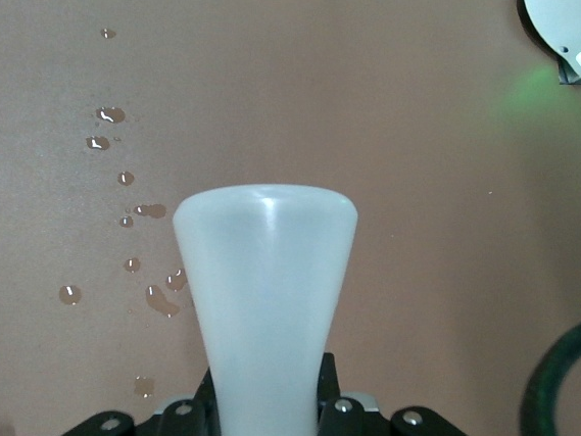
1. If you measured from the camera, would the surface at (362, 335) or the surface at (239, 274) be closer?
the surface at (239, 274)
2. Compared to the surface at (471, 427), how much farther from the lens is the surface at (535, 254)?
around 76 millimeters
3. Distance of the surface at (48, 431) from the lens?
around 242 millimeters
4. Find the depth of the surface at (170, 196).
around 301 millimeters
